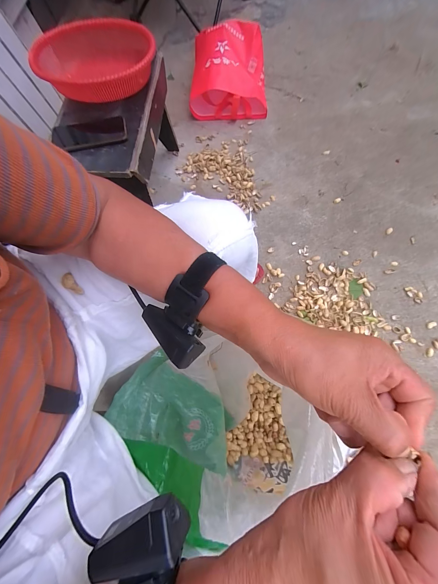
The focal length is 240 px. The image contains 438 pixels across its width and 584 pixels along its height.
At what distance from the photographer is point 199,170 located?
88.9cm

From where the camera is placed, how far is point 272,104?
993 mm

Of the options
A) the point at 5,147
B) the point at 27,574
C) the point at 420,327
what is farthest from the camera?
the point at 420,327

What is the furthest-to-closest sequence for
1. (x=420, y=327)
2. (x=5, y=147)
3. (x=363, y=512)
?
(x=420, y=327), (x=5, y=147), (x=363, y=512)

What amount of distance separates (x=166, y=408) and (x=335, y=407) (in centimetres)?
38.5

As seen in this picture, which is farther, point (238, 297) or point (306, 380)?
point (238, 297)

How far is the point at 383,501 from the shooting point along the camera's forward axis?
13.7 centimetres

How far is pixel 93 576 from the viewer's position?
0.17 meters

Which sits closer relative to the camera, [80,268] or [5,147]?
[5,147]

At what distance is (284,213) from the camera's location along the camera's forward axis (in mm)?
829

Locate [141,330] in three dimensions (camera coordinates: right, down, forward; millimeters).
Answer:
(-116, 55, 356)

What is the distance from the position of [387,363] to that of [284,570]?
0.438 ft

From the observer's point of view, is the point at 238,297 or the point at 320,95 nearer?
the point at 238,297

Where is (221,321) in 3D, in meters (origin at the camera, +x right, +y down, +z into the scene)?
(0.002, 0.023, 0.199)

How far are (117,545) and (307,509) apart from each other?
0.14 metres

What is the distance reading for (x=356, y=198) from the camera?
842mm

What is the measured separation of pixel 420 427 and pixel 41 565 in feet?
1.10

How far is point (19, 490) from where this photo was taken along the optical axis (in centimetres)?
25.0

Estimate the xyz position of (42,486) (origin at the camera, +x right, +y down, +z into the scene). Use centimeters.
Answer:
(-18.4, 20.1, 25.7)

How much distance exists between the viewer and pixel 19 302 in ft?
0.64

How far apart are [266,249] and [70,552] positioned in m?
0.74

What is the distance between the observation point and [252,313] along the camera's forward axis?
0.615 ft

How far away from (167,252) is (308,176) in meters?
0.86
